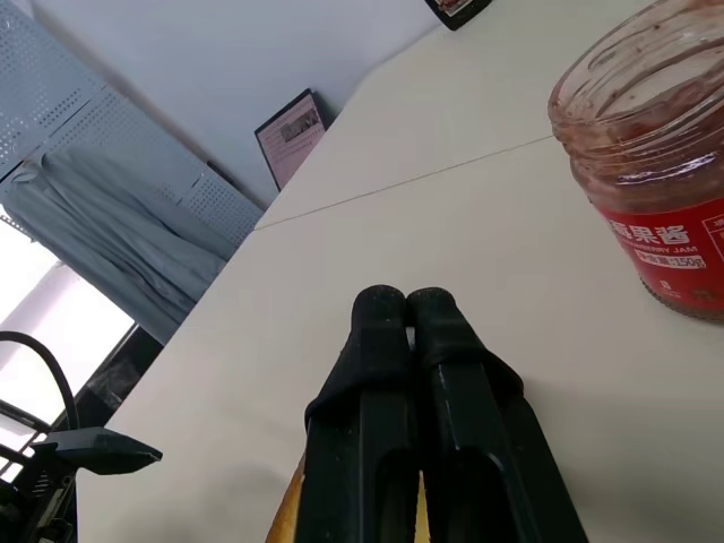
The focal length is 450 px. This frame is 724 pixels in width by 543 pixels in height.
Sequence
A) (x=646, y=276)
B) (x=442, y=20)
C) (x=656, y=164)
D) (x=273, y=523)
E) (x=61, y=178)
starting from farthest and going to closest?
1. (x=61, y=178)
2. (x=442, y=20)
3. (x=273, y=523)
4. (x=646, y=276)
5. (x=656, y=164)

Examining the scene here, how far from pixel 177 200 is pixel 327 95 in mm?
785

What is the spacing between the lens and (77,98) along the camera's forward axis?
4.545ft

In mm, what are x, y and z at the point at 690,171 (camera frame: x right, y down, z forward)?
(83, -25, 109)

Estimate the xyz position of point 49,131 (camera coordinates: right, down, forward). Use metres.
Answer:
(-0.931, -0.424, 1.333)

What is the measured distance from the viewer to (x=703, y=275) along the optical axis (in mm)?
126

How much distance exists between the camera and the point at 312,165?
0.696m

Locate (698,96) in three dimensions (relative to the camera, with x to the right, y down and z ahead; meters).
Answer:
(0.080, -0.041, 0.102)

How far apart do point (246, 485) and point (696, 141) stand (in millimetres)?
274

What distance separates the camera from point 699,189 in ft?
0.361

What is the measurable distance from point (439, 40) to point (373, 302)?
2.183ft

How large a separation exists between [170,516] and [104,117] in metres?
1.467

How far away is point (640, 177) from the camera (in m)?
0.115

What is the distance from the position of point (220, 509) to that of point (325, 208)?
33.6cm

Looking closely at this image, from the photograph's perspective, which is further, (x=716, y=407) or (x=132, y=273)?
(x=132, y=273)

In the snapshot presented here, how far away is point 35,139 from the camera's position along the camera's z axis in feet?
4.300

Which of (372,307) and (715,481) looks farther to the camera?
(715,481)

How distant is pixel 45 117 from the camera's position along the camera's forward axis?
1333mm

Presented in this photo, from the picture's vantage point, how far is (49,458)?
0.228 metres

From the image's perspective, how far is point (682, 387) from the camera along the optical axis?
13.7 centimetres

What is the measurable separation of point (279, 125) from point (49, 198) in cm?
73.2

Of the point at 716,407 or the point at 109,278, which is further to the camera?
the point at 109,278

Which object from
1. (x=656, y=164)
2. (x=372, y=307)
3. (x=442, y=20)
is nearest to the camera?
(x=372, y=307)
